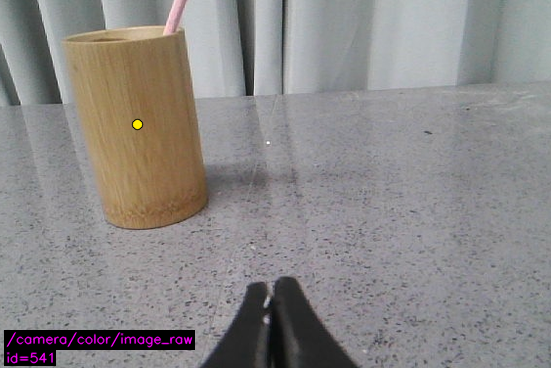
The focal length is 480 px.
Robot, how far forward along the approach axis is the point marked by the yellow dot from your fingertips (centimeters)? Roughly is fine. Around 20 centimetres forward.
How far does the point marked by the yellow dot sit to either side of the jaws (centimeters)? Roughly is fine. 9 centimetres left, approximately.
